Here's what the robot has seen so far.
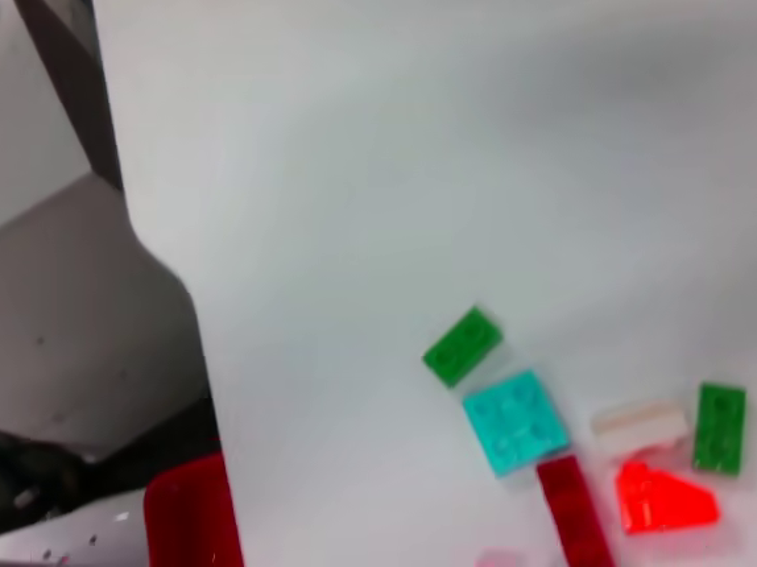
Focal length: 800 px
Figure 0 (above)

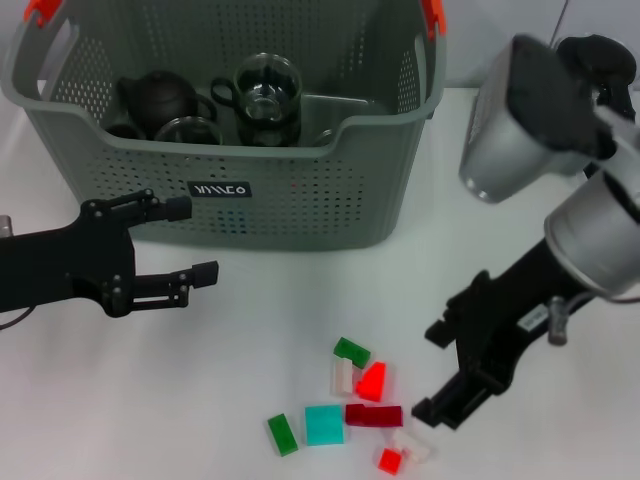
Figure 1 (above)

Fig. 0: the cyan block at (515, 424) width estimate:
1.2 inches
